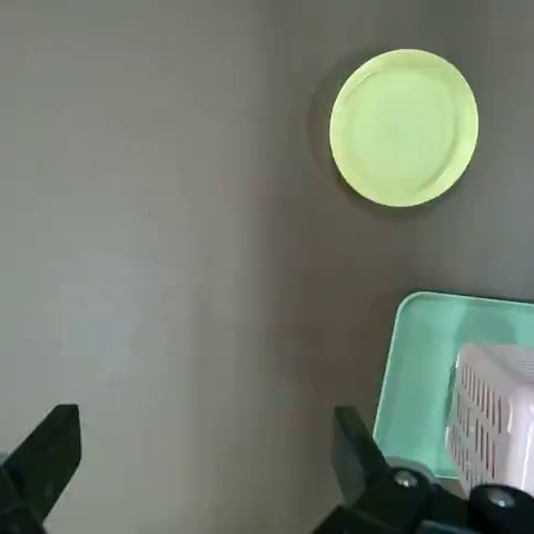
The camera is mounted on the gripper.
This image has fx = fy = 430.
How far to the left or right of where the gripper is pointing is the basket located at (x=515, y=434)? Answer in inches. Taken left-right from the claw, the basket located at (x=515, y=434) is located 9.0in to the right.
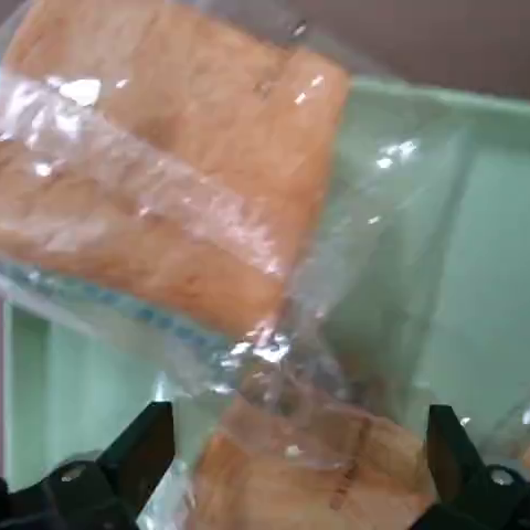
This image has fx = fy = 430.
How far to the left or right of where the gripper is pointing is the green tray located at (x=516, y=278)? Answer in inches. Taken left-right from the claw, the green tray located at (x=516, y=278) is located 2.9in to the right.
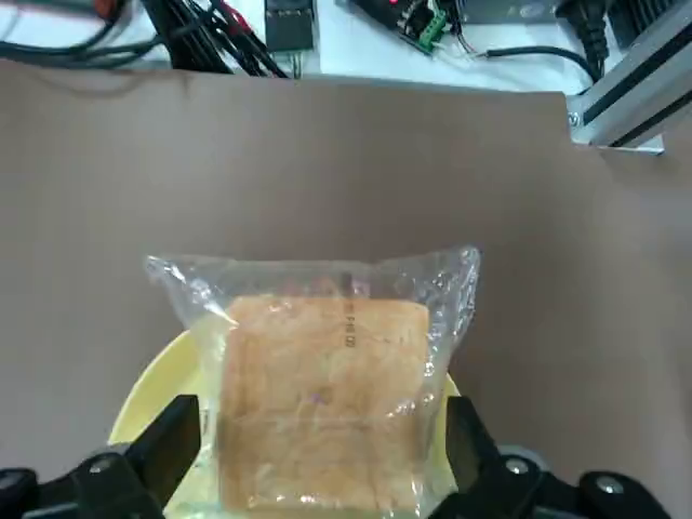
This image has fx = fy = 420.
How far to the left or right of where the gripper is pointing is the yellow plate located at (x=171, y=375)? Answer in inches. Taken left-right from the claw, the yellow plate located at (x=171, y=375) is located 3.3in to the left.
